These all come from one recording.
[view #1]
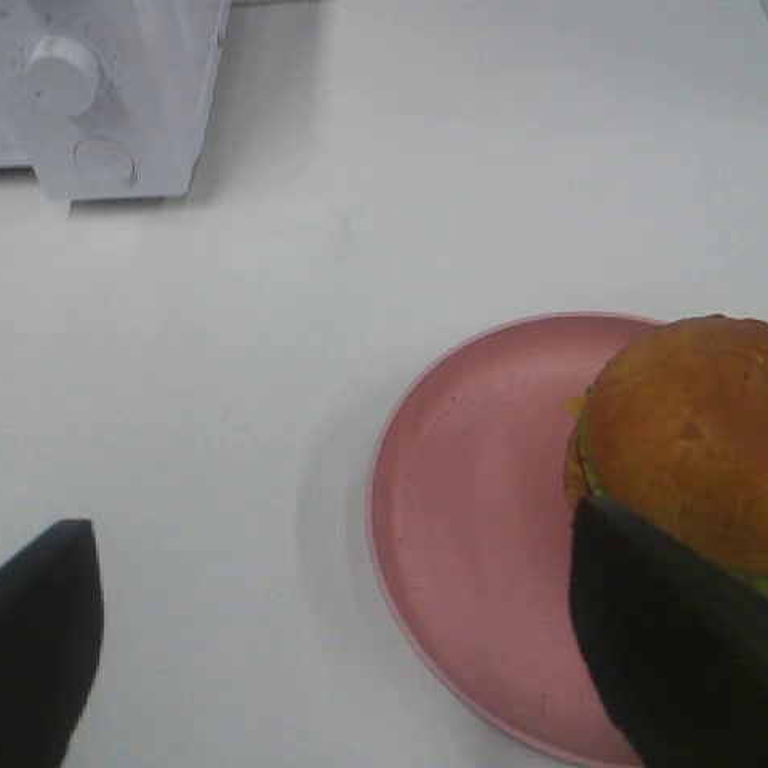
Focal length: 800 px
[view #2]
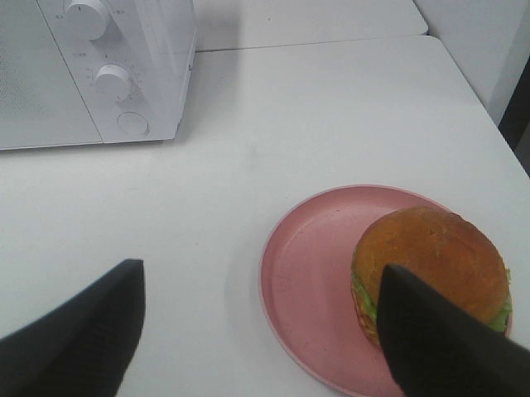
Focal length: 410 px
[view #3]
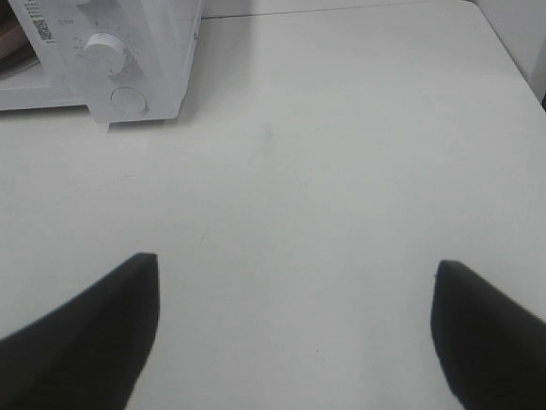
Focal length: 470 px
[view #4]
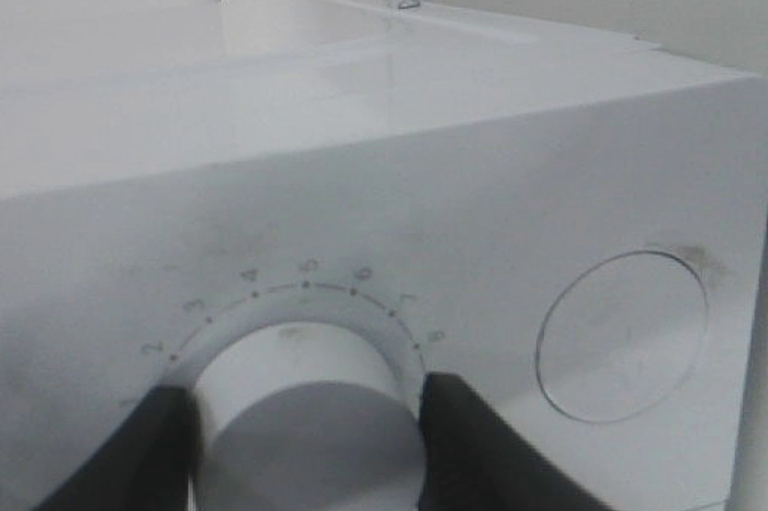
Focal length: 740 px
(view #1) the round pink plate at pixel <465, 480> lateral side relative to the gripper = right
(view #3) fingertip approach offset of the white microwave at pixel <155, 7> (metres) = 0.40
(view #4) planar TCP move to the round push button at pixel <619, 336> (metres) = right: 0.06, up: 0.01
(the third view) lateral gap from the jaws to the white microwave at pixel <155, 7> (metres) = left: 0.14
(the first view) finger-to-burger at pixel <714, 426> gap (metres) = 0.21
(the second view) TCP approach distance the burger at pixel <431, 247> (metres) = 0.16
